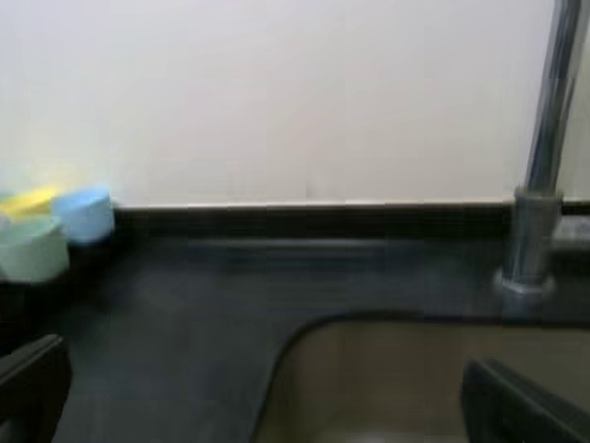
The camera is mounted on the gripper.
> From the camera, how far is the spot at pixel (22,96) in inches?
20.6 inches
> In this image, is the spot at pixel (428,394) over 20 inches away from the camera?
No
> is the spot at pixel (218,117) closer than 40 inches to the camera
Yes
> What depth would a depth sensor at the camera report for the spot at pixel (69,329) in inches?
15.5 inches
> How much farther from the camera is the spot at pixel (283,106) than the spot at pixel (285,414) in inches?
7.2 inches
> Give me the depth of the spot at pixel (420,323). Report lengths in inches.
14.4 inches
